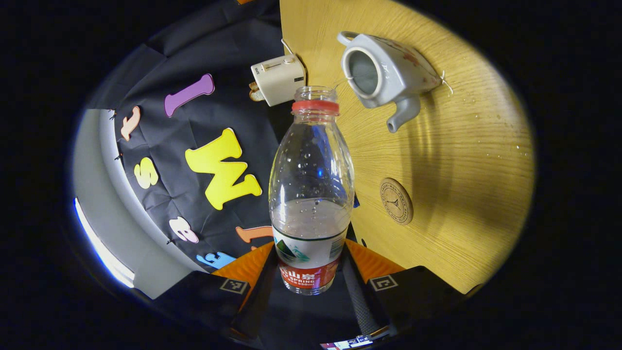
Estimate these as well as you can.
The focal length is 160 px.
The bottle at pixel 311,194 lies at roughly 8.7 centimetres from the camera.
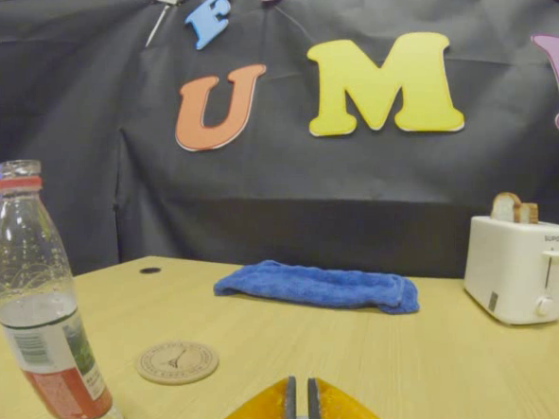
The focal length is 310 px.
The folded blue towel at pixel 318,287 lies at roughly 50.4 centimetres from the camera.
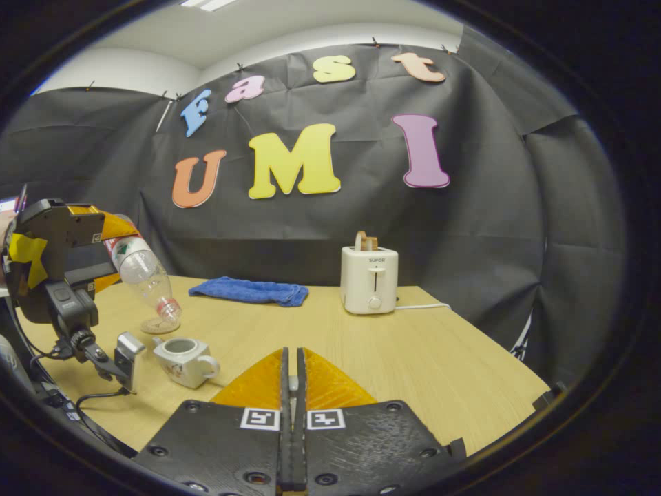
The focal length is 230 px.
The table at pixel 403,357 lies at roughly 29.9 centimetres from the camera.
